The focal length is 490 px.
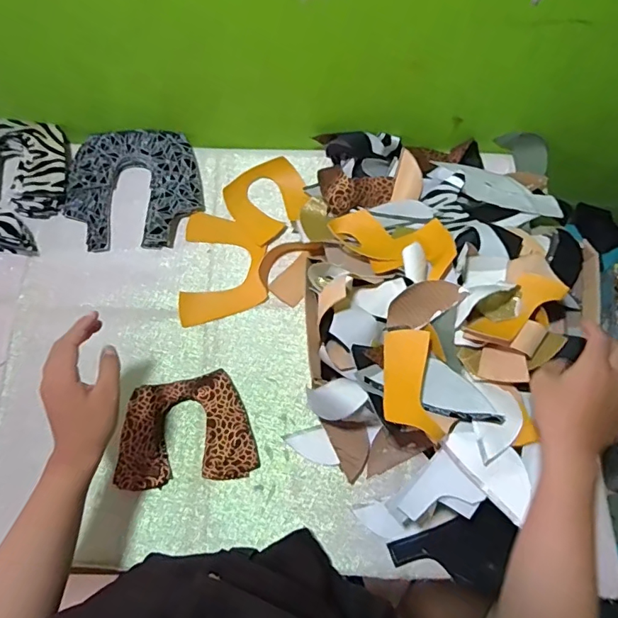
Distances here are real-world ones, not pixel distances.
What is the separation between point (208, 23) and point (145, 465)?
55.8 cm

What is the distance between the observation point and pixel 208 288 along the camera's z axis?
27.75 inches

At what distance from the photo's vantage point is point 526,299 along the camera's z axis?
0.554 m

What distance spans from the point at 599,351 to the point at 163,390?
1.617 feet

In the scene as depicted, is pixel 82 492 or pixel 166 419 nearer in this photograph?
pixel 82 492

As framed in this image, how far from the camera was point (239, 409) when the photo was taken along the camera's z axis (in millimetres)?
625

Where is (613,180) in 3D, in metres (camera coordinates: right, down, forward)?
(0.533, -0.225, 0.858)

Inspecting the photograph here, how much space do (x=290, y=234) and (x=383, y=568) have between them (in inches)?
18.15

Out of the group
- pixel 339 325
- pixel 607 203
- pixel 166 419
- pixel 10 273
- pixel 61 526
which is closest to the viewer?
pixel 61 526

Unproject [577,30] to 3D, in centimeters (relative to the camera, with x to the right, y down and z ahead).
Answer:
(32.3, -33.6, 59.0)

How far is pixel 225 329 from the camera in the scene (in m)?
0.683

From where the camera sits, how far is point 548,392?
45.0 centimetres

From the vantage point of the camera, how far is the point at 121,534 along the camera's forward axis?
587 mm

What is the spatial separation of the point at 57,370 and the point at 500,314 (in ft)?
1.531

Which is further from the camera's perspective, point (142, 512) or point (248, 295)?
point (248, 295)

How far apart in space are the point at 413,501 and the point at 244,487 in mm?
213

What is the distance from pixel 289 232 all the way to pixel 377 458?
0.344 metres

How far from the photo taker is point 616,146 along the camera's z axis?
2.614 feet

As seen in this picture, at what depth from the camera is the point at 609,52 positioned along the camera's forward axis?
24.61 inches

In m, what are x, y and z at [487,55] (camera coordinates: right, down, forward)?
(0.227, -0.322, 0.622)

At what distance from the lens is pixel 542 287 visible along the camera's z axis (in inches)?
21.90

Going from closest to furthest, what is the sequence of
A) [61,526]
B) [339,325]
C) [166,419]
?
[61,526], [339,325], [166,419]

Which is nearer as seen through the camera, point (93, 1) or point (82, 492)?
point (82, 492)
